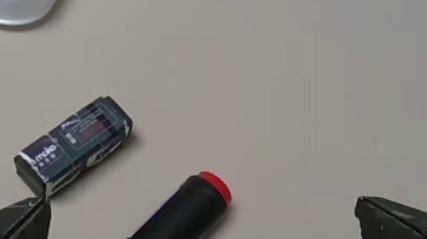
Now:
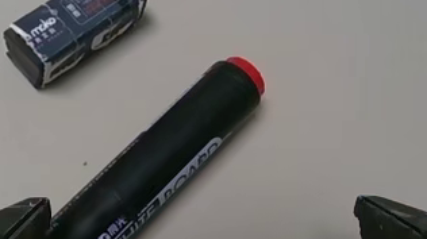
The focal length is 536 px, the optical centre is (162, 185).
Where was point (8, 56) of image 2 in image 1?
[17, 174]
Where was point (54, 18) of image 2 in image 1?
[55, 145]
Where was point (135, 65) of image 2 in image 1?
[123, 179]
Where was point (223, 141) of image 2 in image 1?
out of view
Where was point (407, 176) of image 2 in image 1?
out of view
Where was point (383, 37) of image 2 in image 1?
[336, 147]
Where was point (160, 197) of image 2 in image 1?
out of view
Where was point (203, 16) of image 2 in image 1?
[180, 136]
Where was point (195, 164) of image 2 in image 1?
out of view
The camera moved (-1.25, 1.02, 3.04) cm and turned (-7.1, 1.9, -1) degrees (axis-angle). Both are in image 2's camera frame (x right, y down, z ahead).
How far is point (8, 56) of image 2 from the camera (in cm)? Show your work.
Match in image 1: (17, 174)
Lens distortion: small
Without the rotation = (17, 174) rotated by (7.1, -1.9, 1) degrees = (-3, 104)
Parallax in y = 104 - 56 = 48 px
Pixels from centre = 104 - 185 = -81 px
Depth = (focal length * move down - pixels from centre * move ahead) / parallax = (536 * 1.02 - (-81) * 3.04) / 48 = (546.72 - (-246.24)) / 48 = 792.96 / 48 = 16.5 cm
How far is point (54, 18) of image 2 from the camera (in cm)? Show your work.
Match in image 1: (55, 145)
Lens distortion: small
Without the rotation = (55, 145) rotated by (7.1, -1.9, 1) degrees = (36, 75)
Parallax in y = 75 - 18 = 57 px
Pixels from centre = 75 - 185 = -110 px
Depth = (focal length * move down - pixels from centre * move ahead) / parallax = (536 * 1.02 - (-110) * 3.04) / 57 = (546.72 - (-334.4)) / 57 = 881.12 / 57 = 15.5 cm
